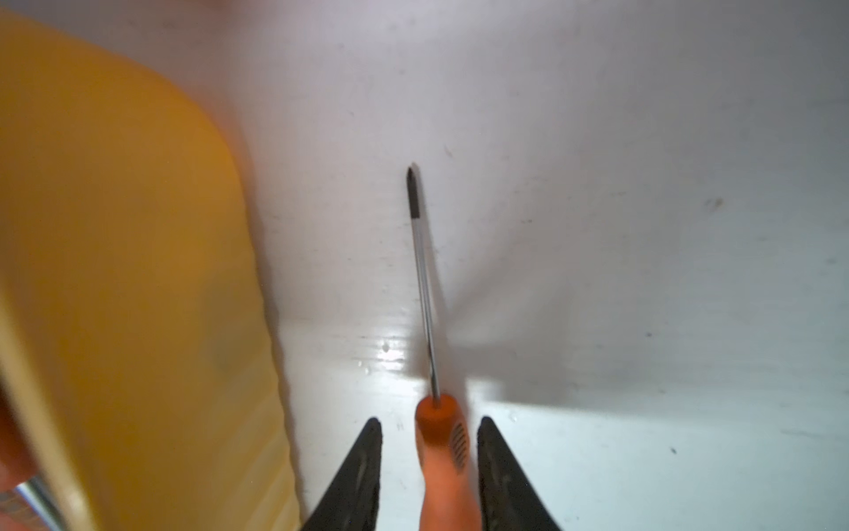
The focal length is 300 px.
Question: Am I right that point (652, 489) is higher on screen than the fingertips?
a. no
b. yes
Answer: a

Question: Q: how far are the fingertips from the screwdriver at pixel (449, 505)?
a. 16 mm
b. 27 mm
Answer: b

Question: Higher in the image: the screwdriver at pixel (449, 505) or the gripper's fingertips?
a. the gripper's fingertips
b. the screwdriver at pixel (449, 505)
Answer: a

